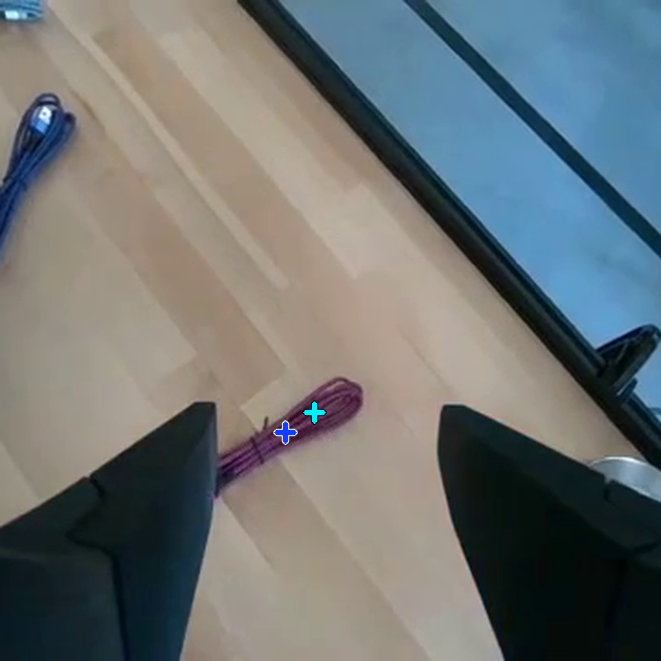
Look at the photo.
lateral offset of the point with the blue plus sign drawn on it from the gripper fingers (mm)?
For the point with the blue plus sign drawn on it: 6 mm to the left.
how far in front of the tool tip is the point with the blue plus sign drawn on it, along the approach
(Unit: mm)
That'd be 269 mm.
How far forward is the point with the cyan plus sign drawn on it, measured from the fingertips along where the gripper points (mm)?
The point with the cyan plus sign drawn on it: 281 mm.
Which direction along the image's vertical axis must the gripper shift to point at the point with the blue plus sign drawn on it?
Down.
